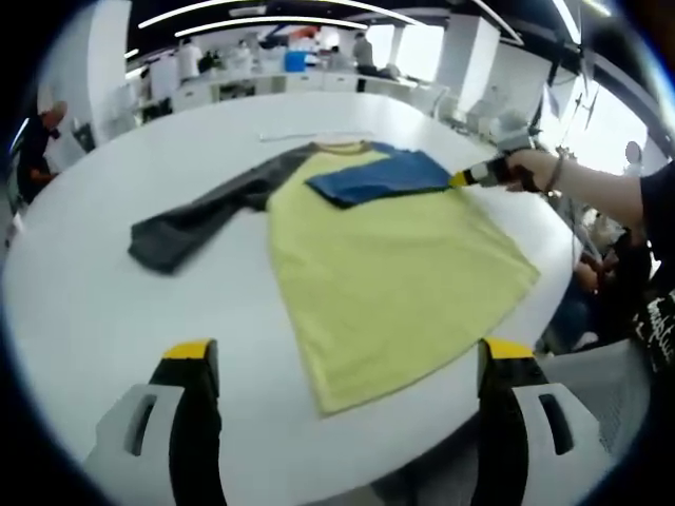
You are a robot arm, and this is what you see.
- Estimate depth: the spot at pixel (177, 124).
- 52.2 centimeters.
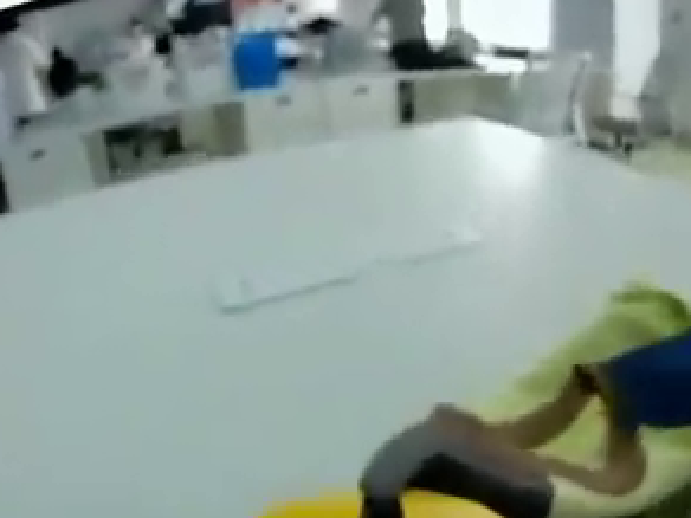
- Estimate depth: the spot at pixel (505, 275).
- 47.9 centimeters.
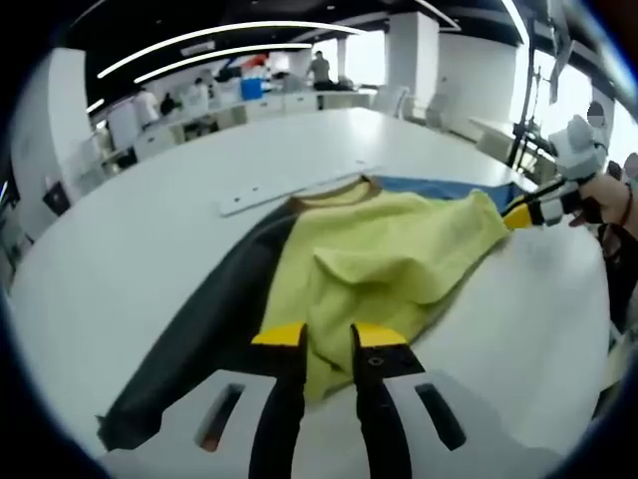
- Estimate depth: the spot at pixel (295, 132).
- 55.6 centimeters.
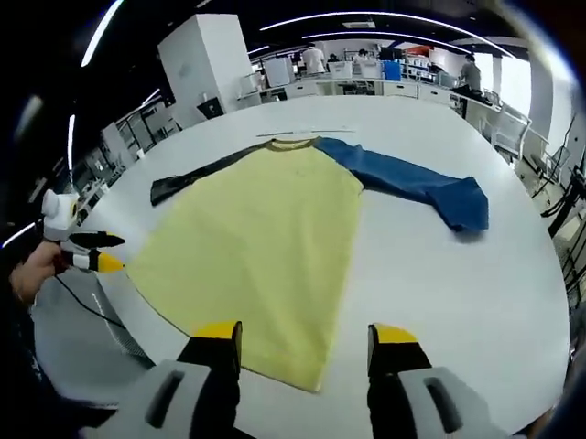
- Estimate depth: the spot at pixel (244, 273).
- 20.0 centimeters.
